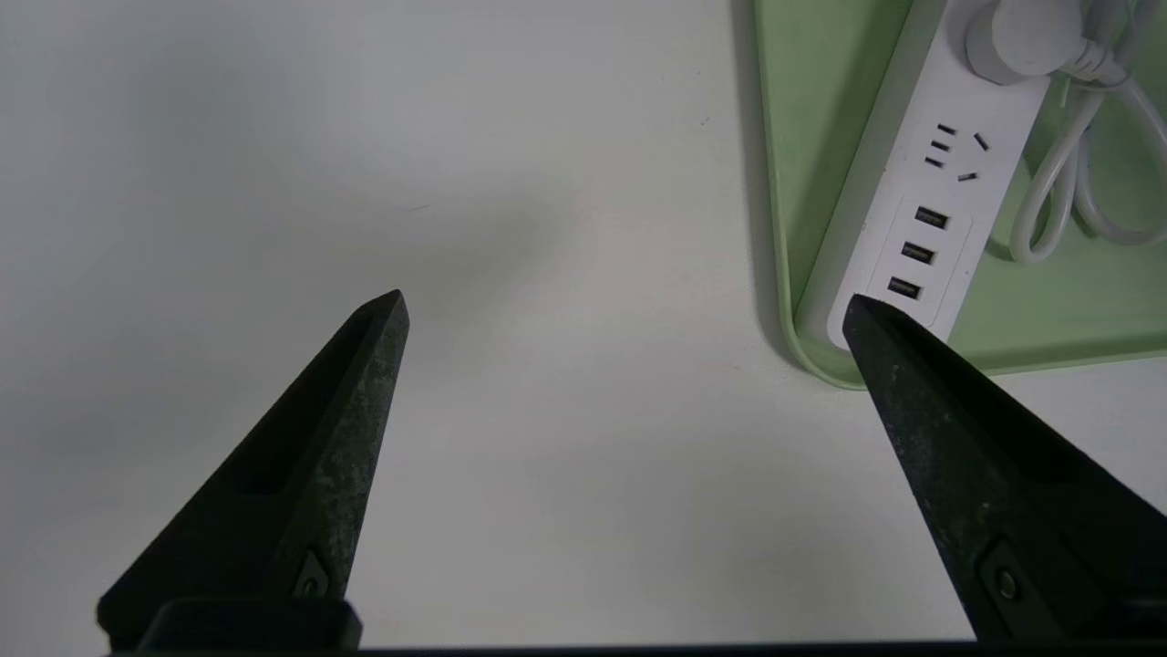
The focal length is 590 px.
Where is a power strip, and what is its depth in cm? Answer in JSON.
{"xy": [937, 156], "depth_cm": 21.8}
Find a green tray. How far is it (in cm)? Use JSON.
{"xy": [1068, 311], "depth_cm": 25.5}
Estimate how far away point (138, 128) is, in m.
0.240
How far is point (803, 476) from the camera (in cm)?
25.8
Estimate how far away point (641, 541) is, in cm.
25.7
